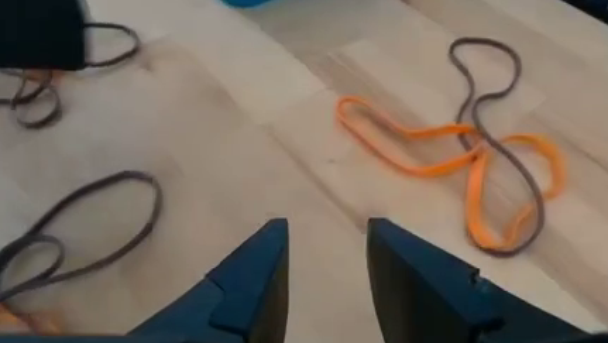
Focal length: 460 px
Query: what is distance of the spot at pixel x=191, y=35 to the camera
Result: 27.9 cm.
Query: does the spot at pixel x=477, y=301 sit closer to the lens than the spot at pixel x=359, y=24 does
(Y/N)
Result: Y.
Query: Hey, which is nearer the camera, the spot at pixel x=406, y=68 or the spot at pixel x=597, y=301?
Result: The spot at pixel x=597, y=301.
Query: I'd like to know the distance between the spot at pixel x=181, y=160 and the spot at pixel x=491, y=146.
Result: 15.5 cm.
Query: Find the distance between the spot at pixel x=181, y=160 and the camera.
Result: 22.2 cm.
Query: Let me know the depth of the spot at pixel x=491, y=146.
Result: 23.2 cm.
Query: Length of the straight line joining the spot at pixel x=191, y=35 and the spot at pixel x=477, y=301?
Result: 25.5 cm.
